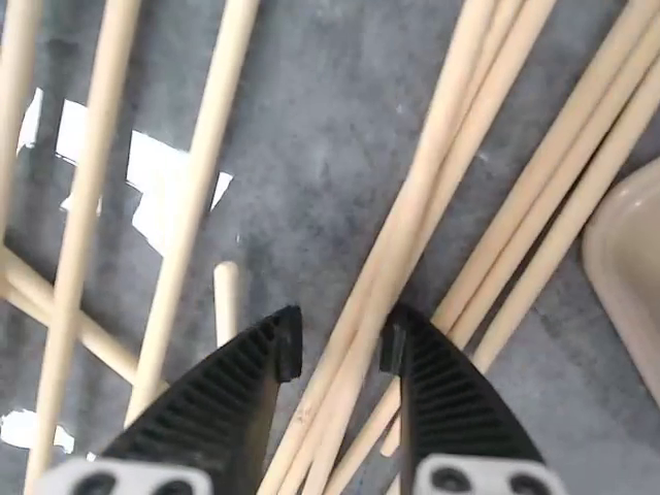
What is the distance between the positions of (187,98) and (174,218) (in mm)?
28

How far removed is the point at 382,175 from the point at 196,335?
0.064 meters

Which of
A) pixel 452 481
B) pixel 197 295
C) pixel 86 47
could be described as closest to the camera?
pixel 452 481

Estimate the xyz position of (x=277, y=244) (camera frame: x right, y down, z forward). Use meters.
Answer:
(-0.015, -0.001, 0.113)

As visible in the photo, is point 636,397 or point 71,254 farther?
point 636,397

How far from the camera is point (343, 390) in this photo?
0.121 metres

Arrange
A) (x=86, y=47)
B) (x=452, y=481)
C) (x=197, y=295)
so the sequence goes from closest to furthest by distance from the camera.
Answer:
1. (x=452, y=481)
2. (x=86, y=47)
3. (x=197, y=295)

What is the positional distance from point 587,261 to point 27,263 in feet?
0.450

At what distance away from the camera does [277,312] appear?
4.55 inches

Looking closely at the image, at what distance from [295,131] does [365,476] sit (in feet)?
0.344

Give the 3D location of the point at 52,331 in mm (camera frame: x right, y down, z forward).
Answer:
(-72, 21, 117)

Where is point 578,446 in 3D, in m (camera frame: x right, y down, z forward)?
(0.071, 0.059, 0.138)

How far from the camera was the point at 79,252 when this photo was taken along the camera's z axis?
4.36 inches

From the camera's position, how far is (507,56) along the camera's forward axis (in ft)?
0.305

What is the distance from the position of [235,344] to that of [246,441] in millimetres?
23

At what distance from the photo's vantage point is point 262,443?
3.88 inches

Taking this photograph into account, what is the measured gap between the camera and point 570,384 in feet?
0.424

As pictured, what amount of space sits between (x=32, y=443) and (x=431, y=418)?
0.375ft

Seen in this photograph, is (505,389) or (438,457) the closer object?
(438,457)

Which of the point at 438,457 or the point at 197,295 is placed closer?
the point at 438,457

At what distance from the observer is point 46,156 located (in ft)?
0.346

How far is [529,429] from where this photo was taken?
13.6 centimetres

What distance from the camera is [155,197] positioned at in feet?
0.357
